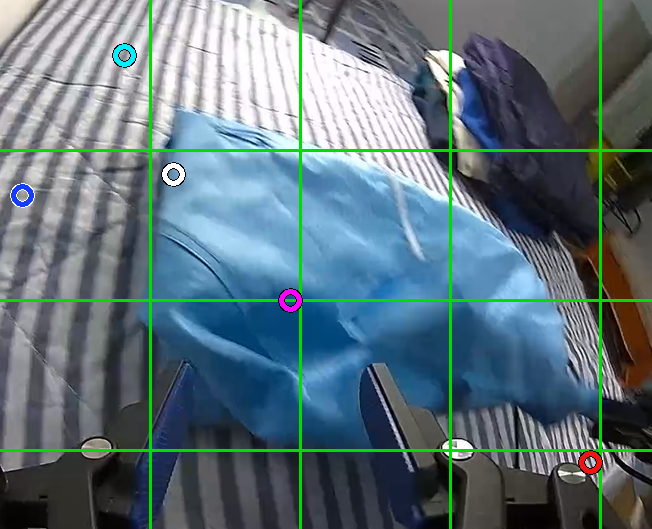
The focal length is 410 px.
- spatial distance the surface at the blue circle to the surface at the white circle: 11.0 centimeters
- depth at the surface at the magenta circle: 24.1 centimeters
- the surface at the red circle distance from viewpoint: 42.9 centimeters
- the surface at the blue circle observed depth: 21.7 centimeters
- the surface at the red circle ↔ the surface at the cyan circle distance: 76.9 centimeters
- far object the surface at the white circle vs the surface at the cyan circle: the surface at the cyan circle
